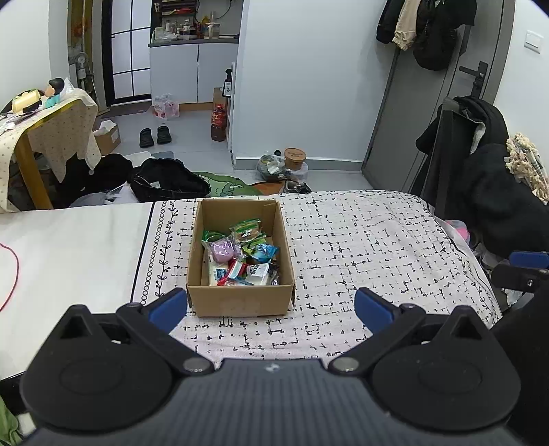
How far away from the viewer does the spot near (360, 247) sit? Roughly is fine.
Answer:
555 mm
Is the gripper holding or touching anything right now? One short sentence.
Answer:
The gripper isn't holding or touching anything.
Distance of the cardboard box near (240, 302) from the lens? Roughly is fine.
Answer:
366 mm
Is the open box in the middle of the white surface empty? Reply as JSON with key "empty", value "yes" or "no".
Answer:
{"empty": "no"}
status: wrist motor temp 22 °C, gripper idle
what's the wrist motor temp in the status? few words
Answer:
22 °C
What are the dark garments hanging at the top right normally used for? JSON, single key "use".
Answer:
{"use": "wearing as clothing"}
